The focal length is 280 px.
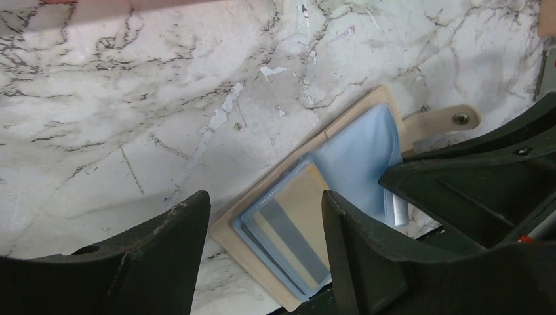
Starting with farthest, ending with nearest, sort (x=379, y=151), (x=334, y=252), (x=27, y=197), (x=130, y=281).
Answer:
(x=379, y=151), (x=27, y=197), (x=334, y=252), (x=130, y=281)

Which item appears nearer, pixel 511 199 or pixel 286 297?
pixel 511 199

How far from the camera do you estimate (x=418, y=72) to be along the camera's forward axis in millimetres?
229

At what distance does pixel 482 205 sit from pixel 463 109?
2.79 inches

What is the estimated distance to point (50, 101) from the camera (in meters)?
0.13

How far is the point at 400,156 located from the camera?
0.22m

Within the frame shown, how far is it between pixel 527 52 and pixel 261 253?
0.33 metres

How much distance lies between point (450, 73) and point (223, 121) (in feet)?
0.66

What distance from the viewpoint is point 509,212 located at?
17.4cm

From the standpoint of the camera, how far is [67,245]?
0.494 feet

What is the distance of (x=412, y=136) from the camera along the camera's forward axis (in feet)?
0.79

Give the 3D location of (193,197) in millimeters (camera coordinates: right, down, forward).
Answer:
(-40, 17, 129)

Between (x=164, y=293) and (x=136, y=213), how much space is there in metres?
0.09

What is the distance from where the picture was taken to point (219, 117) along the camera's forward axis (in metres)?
0.17

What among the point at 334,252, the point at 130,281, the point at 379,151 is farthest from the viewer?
the point at 379,151

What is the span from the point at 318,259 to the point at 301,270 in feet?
0.05

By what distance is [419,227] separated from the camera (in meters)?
0.27

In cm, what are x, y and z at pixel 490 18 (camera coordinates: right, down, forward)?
(18.8, -12.7, 25.1)

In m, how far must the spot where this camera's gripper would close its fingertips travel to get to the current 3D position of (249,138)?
0.05

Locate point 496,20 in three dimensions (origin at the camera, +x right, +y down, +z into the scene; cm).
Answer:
(19.5, -12.7, 25.4)

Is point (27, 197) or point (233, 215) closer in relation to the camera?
point (27, 197)

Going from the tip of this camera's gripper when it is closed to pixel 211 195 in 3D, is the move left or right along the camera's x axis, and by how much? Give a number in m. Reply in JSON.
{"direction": "left", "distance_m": 0.036}

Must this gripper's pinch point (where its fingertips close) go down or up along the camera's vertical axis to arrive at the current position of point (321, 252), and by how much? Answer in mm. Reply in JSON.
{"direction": "down", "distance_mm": 54}

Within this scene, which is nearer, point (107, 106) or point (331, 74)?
point (107, 106)

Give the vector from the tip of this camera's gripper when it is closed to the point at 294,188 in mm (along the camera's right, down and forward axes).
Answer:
(17, 1, 52)

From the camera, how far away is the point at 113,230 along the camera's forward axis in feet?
0.52

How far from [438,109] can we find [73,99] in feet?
0.87
